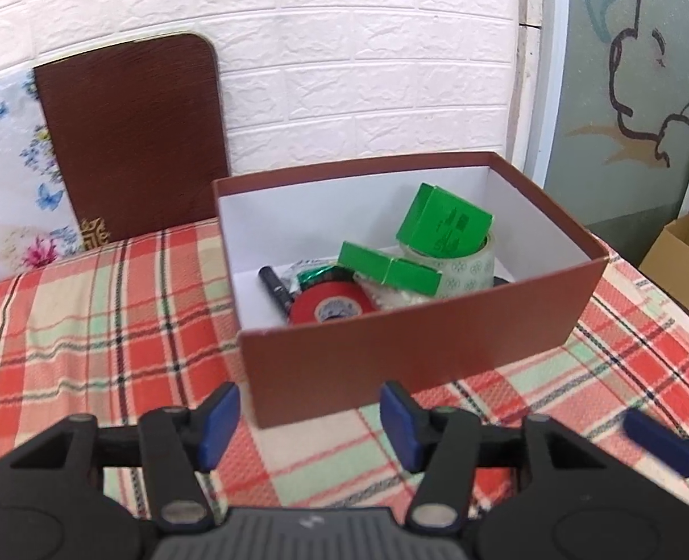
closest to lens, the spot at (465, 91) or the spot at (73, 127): spot at (73, 127)
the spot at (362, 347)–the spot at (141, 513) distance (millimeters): 181
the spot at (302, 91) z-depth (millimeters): 504
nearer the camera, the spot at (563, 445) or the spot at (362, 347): spot at (563, 445)
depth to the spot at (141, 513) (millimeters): 221
